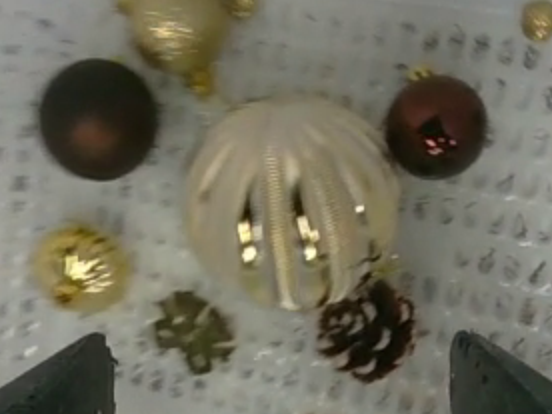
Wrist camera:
- What depth does the camera see the glittery gold bauble seen at <183, 17> at? Reply in plain English.
- Seen from the camera, the glittery gold bauble seen at <183, 17> lies at a depth of 29.0 centimeters.
- Set the gripper width for the dark brown bauble seen at <99, 113>: how wide is it? Reply in plain English.
- The dark brown bauble seen at <99, 113> is approximately 4.3 centimeters in width.
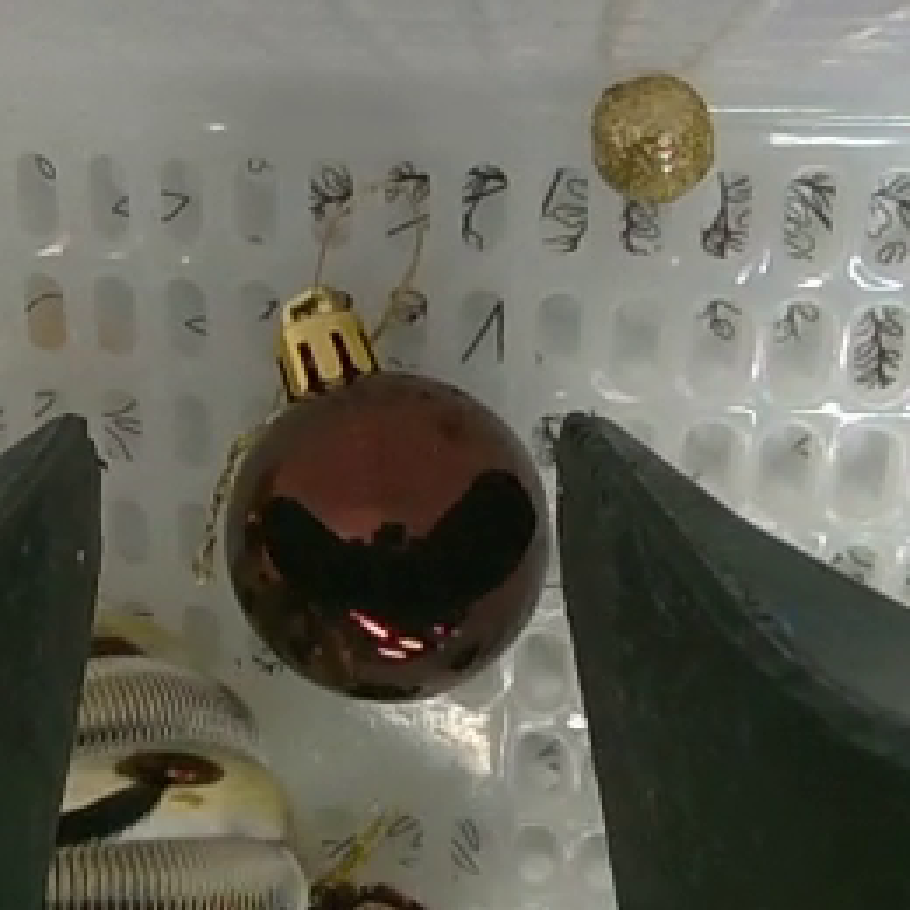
- What depth does the camera see the dark brown bauble seen at <386, 509> at? Reply in plain English.
- Seen from the camera, the dark brown bauble seen at <386, 509> lies at a depth of 14.6 centimeters.
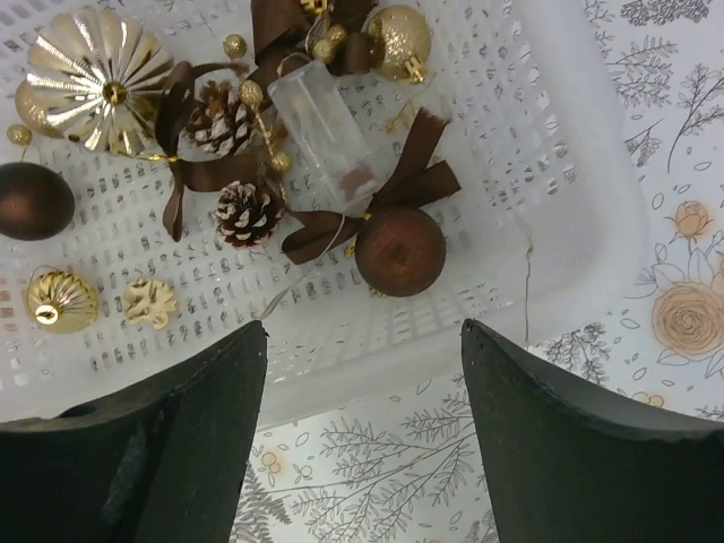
- What depth does the camera see the brown ribbon ornament seen at <415, 186> at? Reply in plain English.
- Seen from the camera, the brown ribbon ornament seen at <415, 186> lies at a depth of 24.8 centimeters.
